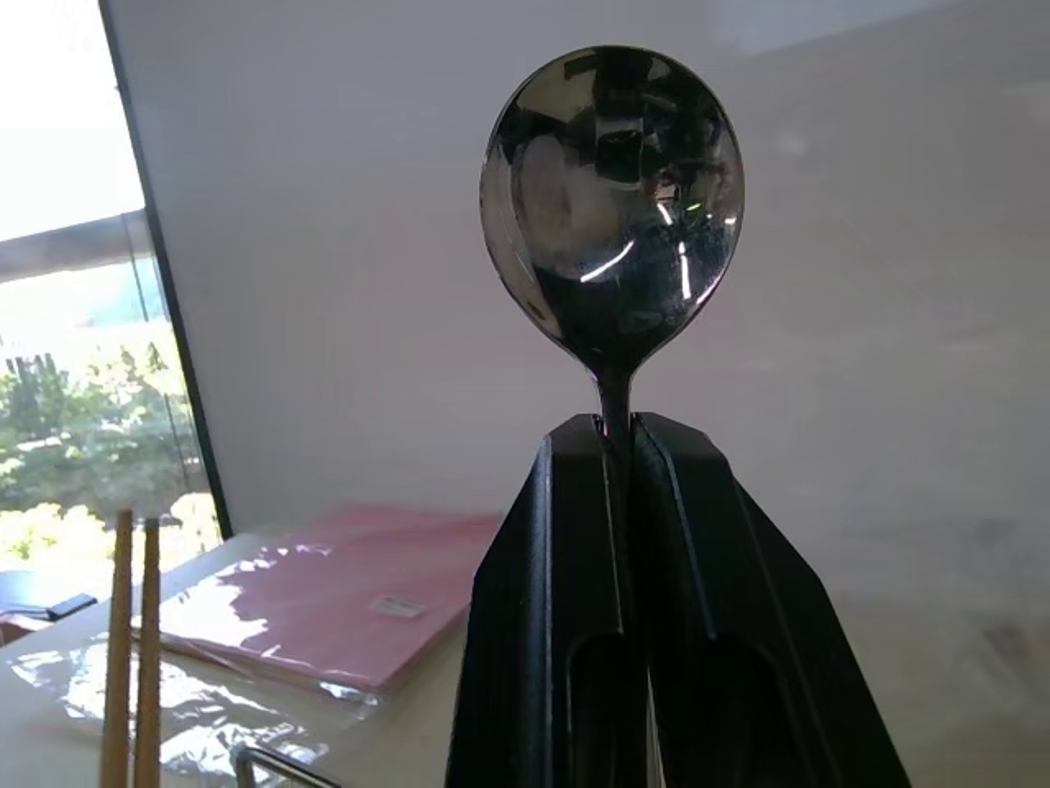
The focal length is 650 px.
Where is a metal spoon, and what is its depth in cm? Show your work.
Pixel: (614, 171)
Edge pixels: (481, 183), (708, 297)
Size in pixels = √((708 - 481)² + (297 - 183)²) = 254 px
Physical size ≈ 4.3 cm
Distance = focal length · physical size / size in pixels = 650 · 4.3 / 254 = 11.0 cm
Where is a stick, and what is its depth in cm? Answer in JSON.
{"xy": [115, 726], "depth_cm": 19.0}
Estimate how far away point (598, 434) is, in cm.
9.1
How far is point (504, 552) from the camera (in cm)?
7.0
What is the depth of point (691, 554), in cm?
6.4
